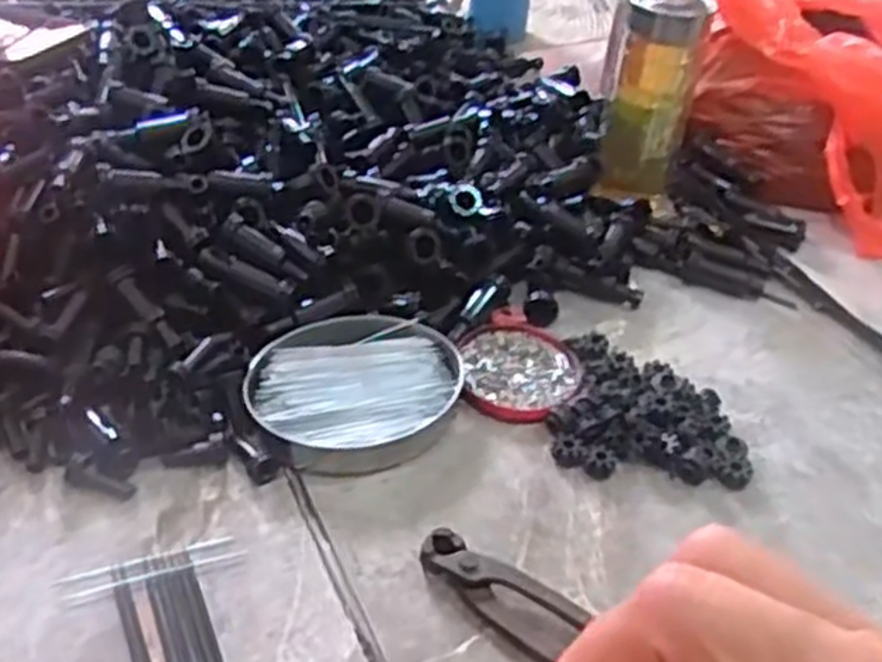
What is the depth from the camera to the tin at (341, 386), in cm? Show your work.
Edge pixels: (243, 383), (464, 383)
Actual size across the view ≈ 13.9 cm
Size in the image = 464 − 243 = 221 px
Focal length ≈ 950 px
Distance = focal length × actual size / size in the image = 950 × 13.9 / 221 = 59.8 cm
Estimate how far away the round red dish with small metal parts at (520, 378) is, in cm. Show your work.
Edge pixels: (465, 372), (583, 372)
Actual size across the view ≈ 7.7 cm
Size in the image = 583 − 465 = 118 px
Distance = focal length × actual size / size in the image = 950 × 7.7 / 118 = 62.0 cm
